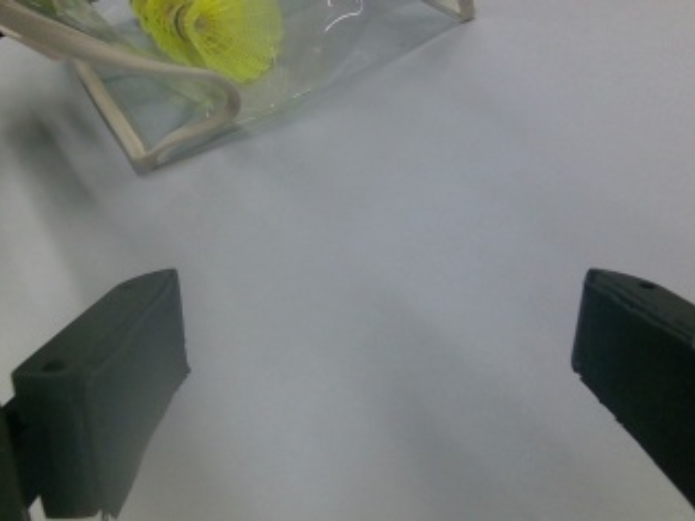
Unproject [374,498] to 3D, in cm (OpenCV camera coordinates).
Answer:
(0.9, 7.9, 15.7)

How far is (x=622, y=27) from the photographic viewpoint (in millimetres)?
297

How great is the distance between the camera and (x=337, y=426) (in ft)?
0.567

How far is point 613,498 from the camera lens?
150 mm

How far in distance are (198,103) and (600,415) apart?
27.7 cm

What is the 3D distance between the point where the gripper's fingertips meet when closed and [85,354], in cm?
6.5

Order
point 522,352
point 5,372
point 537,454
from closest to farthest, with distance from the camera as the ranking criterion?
point 537,454 < point 522,352 < point 5,372

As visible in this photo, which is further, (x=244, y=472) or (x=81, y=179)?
(x=81, y=179)

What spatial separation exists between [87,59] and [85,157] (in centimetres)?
12.2

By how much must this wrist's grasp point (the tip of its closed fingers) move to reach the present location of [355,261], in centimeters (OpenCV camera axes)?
(-0.3, -0.6, 10.4)

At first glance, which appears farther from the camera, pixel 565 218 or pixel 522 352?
pixel 565 218

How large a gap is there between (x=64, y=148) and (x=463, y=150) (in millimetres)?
250

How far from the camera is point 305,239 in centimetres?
22.8

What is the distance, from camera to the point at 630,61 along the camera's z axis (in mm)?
276

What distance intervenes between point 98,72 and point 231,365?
0.891 feet

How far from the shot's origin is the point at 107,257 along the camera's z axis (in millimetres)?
238

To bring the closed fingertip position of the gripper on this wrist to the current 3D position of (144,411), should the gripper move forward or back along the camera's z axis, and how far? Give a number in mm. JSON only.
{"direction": "back", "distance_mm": 37}

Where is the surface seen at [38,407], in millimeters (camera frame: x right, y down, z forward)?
(-40, 19, 59)

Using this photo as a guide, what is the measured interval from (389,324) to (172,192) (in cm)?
14.7

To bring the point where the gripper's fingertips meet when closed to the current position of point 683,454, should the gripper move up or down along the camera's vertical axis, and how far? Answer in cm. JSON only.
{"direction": "down", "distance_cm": 2.3}

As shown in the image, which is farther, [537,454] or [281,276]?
[281,276]

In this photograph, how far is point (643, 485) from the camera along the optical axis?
151mm

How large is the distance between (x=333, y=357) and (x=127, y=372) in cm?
12.4

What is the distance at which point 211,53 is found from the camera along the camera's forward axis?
0.322 metres

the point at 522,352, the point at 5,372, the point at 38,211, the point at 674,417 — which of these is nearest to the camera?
the point at 674,417

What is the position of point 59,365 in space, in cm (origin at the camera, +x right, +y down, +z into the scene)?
(-3.9, 1.4, 6.3)

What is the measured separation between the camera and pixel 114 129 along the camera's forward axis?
28.8 cm
